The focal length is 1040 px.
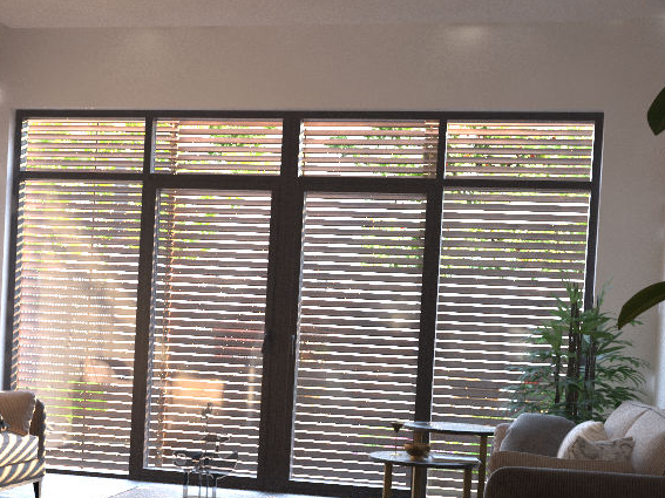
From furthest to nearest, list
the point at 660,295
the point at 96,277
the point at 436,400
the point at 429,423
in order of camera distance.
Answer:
the point at 96,277 > the point at 436,400 > the point at 429,423 > the point at 660,295

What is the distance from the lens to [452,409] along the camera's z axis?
7716 millimetres

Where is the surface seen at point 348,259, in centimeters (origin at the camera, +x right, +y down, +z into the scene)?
(12, 8, 796)

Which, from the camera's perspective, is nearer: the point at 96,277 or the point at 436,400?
the point at 436,400

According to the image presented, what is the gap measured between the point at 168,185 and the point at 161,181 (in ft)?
0.23

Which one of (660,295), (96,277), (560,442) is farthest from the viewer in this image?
(96,277)

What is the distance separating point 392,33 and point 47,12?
2497mm

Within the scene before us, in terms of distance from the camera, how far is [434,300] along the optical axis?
25.4ft

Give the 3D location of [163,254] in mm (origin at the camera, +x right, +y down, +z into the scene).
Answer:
(-1334, 46, 8204)

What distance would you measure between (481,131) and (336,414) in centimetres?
237

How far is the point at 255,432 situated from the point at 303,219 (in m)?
1.68

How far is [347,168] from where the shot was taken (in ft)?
26.3

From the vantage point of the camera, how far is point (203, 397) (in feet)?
26.4

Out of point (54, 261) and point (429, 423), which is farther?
point (54, 261)

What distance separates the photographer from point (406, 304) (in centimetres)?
785

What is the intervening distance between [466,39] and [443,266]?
1643 mm

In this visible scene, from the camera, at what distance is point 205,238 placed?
8158mm

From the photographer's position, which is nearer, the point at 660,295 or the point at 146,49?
the point at 660,295

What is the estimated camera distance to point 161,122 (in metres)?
8.31

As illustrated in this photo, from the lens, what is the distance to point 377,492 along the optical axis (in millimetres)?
7666

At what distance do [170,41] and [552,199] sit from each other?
3.14 meters

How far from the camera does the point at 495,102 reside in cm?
772

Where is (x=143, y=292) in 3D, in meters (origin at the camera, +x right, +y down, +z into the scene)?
(-1.48, 0.34, 8.12)
